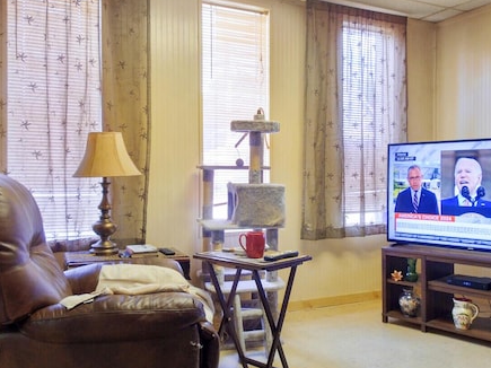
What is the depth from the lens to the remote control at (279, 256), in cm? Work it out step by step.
Edge pixels: (263, 258), (298, 254)
Physical size across the line of sight ≈ 17.7 cm
Size in pixels = √((298 − 263)² + (258 − 254)²) = 35 px
Focal length ≈ 490 px
Distance = focal length × physical size ÷ size in pixels = 490 × 17.7 ÷ 35 = 247.8 cm
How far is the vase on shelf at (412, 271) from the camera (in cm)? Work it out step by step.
Edge pixels: (411, 257), (411, 281)
Physical size across the line of sight ≈ 17.5 cm
Size in pixels = 281 − 257 = 24 px
Distance = focal length × physical size ÷ size in pixels = 490 × 17.5 ÷ 24 = 357.3 cm
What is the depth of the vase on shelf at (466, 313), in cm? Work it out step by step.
Edge pixels: (464, 298), (464, 330)
Physical size across the line of sight ≈ 21.0 cm
Size in pixels = 330 − 298 = 32 px
Distance = focal length × physical size ÷ size in pixels = 490 × 21.0 ÷ 32 = 321.6 cm
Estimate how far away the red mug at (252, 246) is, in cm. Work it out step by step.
Edge pixels: (252, 230), (252, 258)
Physical size across the line of sight ≈ 13.8 cm
Size in pixels = 258 − 230 = 28 px
Distance = focal length × physical size ÷ size in pixels = 490 × 13.8 ÷ 28 = 241.5 cm
